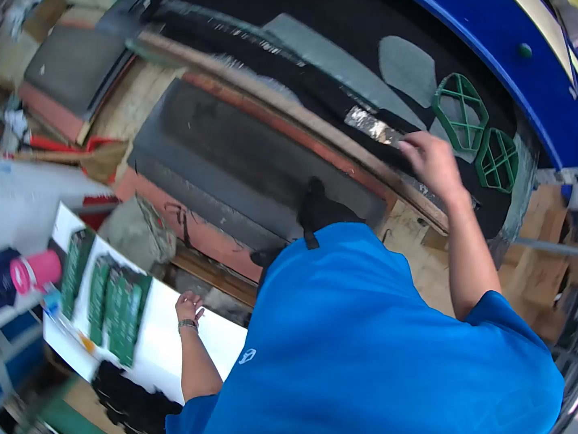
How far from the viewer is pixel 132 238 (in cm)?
97.7

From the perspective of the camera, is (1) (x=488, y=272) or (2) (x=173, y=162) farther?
(2) (x=173, y=162)

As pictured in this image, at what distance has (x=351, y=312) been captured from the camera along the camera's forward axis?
0.242 metres

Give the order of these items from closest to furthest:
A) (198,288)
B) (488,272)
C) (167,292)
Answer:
(488,272), (167,292), (198,288)

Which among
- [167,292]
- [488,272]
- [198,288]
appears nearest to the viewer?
[488,272]

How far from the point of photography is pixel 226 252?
55.49 inches

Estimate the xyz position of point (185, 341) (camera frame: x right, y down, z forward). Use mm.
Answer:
(-256, 296, 508)

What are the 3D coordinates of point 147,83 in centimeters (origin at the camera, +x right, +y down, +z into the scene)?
(-98.9, -90.5, 132.3)

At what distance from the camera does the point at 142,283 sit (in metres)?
0.707

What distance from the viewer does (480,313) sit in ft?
0.803

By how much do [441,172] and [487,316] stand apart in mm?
250

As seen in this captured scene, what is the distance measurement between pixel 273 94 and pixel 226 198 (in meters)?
0.969

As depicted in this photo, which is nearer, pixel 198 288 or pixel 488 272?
pixel 488 272

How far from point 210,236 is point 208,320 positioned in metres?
0.684

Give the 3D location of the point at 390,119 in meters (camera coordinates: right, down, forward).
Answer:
(0.239, -0.235, 0.530)

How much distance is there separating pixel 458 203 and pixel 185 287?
128.9 cm

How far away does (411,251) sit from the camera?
1624 millimetres

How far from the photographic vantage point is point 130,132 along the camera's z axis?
1367mm

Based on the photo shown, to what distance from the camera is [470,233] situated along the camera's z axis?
1.085ft

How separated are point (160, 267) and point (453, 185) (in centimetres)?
121.2

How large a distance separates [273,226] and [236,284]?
15.69 inches

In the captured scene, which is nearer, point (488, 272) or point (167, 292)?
point (488, 272)

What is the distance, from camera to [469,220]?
33.7 cm
